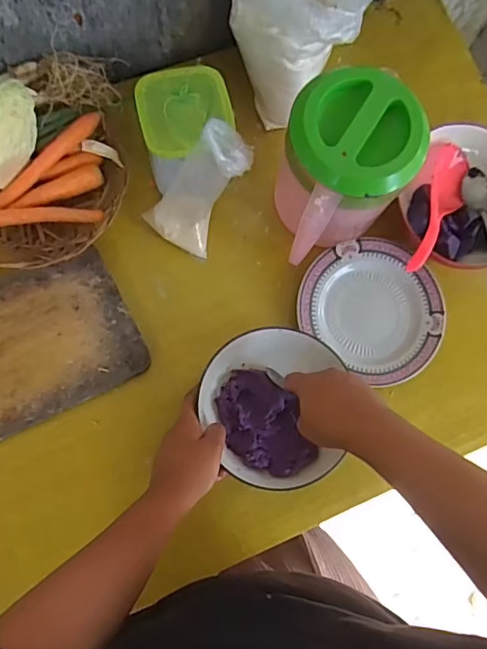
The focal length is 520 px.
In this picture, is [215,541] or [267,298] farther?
[267,298]

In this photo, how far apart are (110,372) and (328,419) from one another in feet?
0.847

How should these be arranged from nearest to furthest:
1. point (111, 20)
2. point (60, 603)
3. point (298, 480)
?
point (60, 603)
point (298, 480)
point (111, 20)

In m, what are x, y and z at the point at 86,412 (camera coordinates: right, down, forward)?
(-0.176, 0.099, 0.565)

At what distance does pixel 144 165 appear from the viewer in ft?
2.154

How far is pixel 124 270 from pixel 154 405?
166 mm

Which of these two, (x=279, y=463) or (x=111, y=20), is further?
(x=111, y=20)

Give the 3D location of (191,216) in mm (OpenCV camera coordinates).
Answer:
(-61, -121, 612)

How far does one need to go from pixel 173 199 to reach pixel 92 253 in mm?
113

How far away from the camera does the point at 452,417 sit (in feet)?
2.062

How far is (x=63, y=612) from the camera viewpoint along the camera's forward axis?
0.359 meters

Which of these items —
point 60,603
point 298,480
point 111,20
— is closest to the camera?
point 60,603

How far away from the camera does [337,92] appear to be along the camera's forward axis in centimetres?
54.3

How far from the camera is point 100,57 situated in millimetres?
645

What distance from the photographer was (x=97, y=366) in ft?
1.879

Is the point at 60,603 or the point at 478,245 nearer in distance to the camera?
the point at 60,603

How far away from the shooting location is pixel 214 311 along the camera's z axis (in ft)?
2.047

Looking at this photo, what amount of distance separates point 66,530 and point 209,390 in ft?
0.713

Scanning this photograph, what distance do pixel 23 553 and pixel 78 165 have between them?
44.1 cm

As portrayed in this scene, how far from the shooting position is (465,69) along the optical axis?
30.04 inches

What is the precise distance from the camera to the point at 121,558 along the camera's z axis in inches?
15.79

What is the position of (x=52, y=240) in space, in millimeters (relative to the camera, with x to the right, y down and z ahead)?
(-223, -95, 612)

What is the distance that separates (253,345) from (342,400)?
0.526ft
